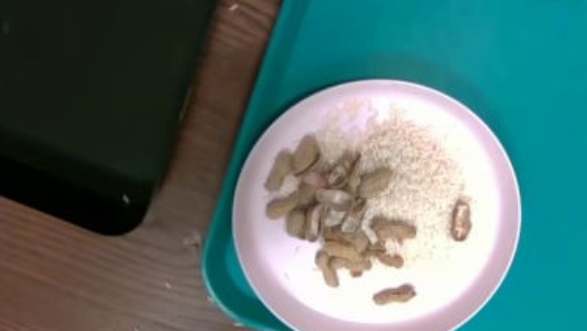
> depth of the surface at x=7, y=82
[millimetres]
344
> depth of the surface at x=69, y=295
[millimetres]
377
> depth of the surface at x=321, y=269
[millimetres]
350
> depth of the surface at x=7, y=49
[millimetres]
340
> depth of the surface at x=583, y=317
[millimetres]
351
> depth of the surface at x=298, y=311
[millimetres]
353
